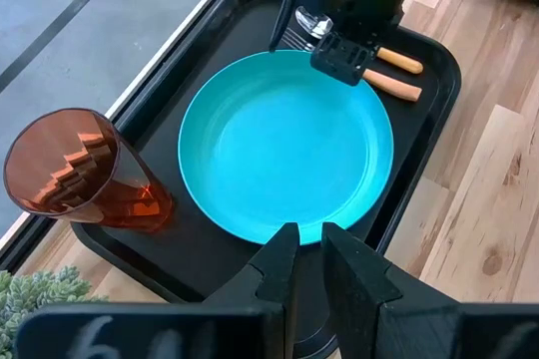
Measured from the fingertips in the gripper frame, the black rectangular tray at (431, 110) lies 18.4 centimetres to the right, 0.0 centimetres up and 33.8 centimetres forward.
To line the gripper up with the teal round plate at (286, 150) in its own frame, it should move 0.7 centimetres to the left and 4.6 centimetres down.
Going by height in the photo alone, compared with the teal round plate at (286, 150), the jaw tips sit lower.
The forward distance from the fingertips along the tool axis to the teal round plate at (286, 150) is 30.3 centimetres.
